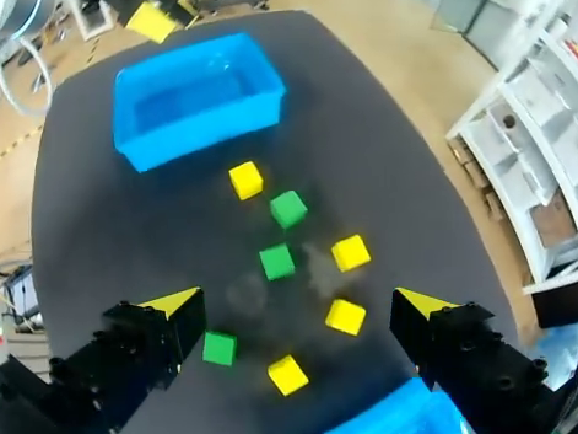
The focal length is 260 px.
point (x=312, y=17) depth from viewpoint: 0.48 m.
the green cube located at (x=277, y=262) depth from viewpoint: 0.27 m.
point (x=514, y=123) depth from viewpoint: 0.86 m.
point (x=273, y=96) depth from viewpoint: 0.30 m.
point (x=127, y=57) depth from viewpoint: 0.40 m.
point (x=425, y=135) depth from viewpoint: 1.32 m.
farther one between point (x=447, y=262) and point (x=518, y=112): Point (x=518, y=112).
